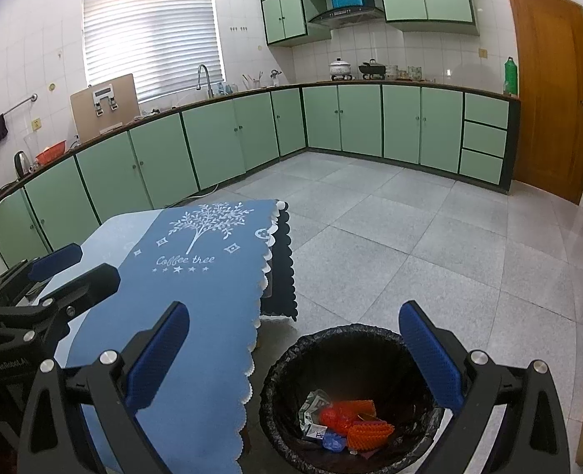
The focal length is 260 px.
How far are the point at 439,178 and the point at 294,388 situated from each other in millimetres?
1940

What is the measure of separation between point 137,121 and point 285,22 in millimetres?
1959

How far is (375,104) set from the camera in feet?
6.334

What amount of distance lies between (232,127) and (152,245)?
70.16 inches

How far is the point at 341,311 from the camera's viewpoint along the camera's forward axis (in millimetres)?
924

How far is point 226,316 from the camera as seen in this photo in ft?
1.096

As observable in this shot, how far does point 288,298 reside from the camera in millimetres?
812

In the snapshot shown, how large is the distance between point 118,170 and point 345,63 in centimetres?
228.2

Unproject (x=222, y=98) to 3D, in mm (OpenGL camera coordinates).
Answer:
(-575, 1137, -1832)

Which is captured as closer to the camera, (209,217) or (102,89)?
(209,217)

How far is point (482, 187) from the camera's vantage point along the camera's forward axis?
5.203 feet

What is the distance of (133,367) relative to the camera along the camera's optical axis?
65mm

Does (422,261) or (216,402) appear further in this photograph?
(422,261)

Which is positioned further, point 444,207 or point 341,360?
point 444,207

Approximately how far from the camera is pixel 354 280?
1.053 meters

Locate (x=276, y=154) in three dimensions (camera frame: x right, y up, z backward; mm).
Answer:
(-151, 824, -2453)

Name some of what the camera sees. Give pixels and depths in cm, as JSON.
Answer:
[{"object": "black-lined trash bin", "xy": [281, 382], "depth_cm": 44.8}]

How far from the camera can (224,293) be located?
1.218ft
